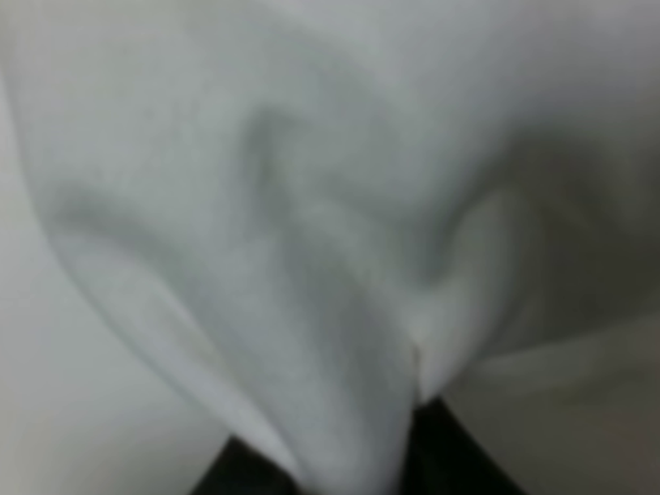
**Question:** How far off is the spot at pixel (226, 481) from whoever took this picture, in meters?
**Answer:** 0.09 m, roughly.

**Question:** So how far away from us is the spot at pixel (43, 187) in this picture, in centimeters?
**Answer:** 13 cm.

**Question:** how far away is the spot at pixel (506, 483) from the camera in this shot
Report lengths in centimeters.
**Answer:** About 9 cm from the camera.

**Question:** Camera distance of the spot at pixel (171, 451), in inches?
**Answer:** It's about 6 in away.

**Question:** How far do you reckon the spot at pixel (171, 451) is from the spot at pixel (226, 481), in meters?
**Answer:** I get 0.06 m.

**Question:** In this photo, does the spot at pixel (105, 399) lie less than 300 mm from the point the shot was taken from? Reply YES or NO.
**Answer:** YES

